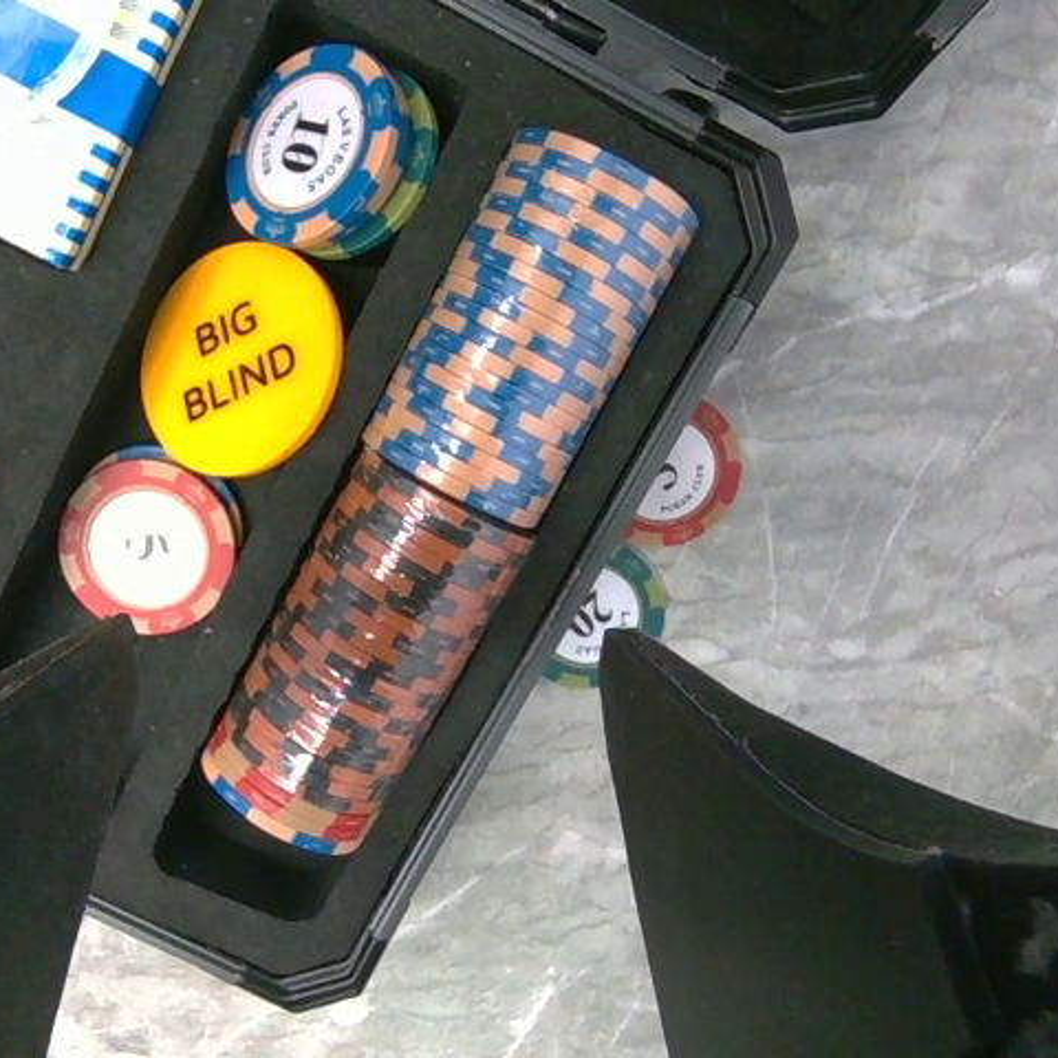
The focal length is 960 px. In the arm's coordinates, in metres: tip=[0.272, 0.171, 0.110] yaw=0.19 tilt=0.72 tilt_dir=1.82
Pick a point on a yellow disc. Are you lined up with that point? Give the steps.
Yellow disc: pixel (243, 351)
Spot straight below the gripper: (380, 595)
Offset right in the picture: about -0.029 m
Offset up in the picture: about 0.046 m
Picture right, in the arm's axes = (cos(yaw), sin(yaw)) = (cos(0.19), sin(0.19)) = (0.982, 0.189)
Picture up, in the arm's axes = (-sin(yaw), cos(yaw)) = (-0.189, 0.982)
Move = offset right * picture right + offset up * picture up = -0.029 * (0.982, 0.189) + 0.046 * (-0.189, 0.982) = (-0.037, 0.040) m
Target = tip + move = (0.272, 0.171) + (-0.037, 0.040) = (0.235, 0.211) m
Distance to move = sqrt((-0.037)^2 + 0.040^2) = 0.054 m
Lined up (within 0.02 m)? 0.054 >= 0.02, so no
